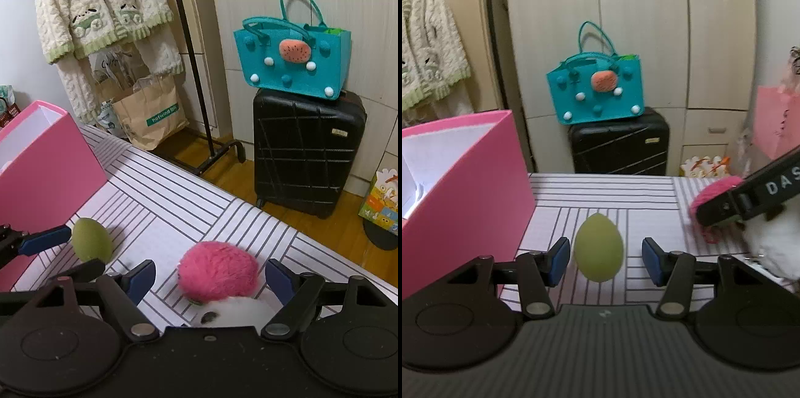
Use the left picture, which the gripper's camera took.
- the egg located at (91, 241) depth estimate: 0.182 m
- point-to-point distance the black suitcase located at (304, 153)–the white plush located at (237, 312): 0.649 m
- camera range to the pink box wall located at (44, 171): 0.200 m
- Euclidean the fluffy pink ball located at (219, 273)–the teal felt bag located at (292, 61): 0.564 m
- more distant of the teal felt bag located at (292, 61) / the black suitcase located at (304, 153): the black suitcase
